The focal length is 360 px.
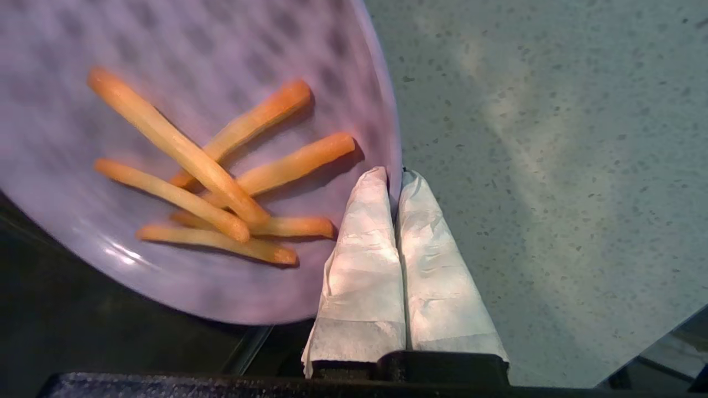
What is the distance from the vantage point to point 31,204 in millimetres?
190

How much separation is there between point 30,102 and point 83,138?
0.026 meters

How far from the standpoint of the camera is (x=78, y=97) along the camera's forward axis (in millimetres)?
180

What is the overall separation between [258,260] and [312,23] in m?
0.132

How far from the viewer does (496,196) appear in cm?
19.9

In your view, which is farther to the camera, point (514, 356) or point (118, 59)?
point (514, 356)

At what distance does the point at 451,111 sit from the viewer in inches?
7.23

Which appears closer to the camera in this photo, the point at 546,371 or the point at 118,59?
the point at 118,59

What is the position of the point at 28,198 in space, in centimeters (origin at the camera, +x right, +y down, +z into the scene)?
(-17.5, -0.1, 18.8)

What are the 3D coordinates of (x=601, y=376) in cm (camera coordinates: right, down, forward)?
(16.6, 11.8, 23.7)

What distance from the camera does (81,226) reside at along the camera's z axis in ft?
0.664

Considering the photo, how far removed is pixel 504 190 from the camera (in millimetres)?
196

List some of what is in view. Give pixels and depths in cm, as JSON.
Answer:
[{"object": "lilac plate", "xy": [165, 66], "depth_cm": 17.0}]

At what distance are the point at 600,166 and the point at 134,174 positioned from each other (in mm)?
239

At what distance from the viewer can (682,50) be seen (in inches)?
5.36

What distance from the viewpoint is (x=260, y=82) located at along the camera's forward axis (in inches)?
6.47

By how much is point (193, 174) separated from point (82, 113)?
7.0 cm
